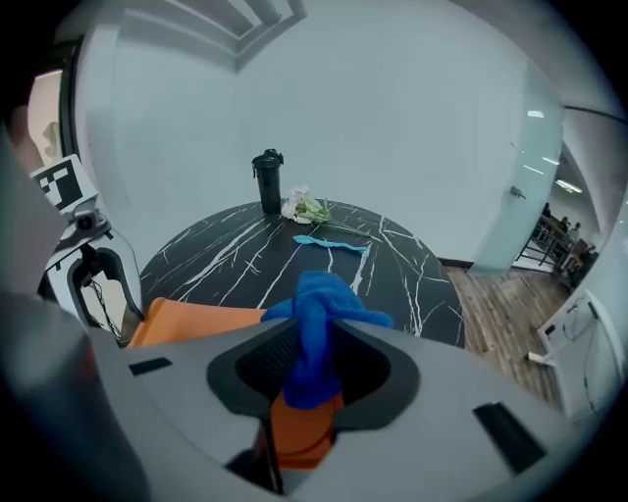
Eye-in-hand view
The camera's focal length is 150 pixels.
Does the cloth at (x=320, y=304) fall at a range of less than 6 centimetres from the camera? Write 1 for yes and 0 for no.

0

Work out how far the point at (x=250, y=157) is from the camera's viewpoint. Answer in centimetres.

98

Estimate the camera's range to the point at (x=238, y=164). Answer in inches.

40

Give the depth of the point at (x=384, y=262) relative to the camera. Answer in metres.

0.32

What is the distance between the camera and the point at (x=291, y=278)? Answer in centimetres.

28

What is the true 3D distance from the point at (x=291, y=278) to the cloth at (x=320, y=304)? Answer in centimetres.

18

